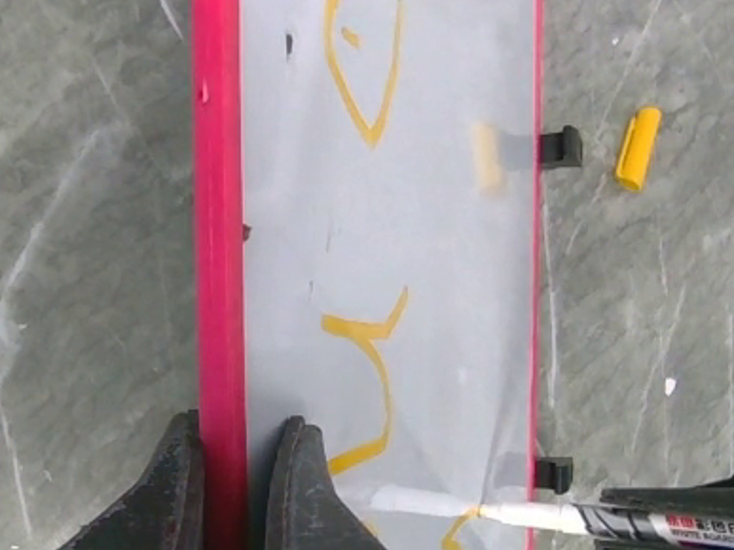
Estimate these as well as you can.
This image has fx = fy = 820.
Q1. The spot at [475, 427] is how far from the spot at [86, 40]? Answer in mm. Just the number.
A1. 200

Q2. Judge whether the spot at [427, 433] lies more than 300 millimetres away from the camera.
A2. no

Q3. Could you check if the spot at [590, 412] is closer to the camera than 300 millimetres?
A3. no

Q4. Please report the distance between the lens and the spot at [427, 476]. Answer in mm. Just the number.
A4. 218

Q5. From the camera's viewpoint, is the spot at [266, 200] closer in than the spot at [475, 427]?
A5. yes

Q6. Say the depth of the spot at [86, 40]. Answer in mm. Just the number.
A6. 305

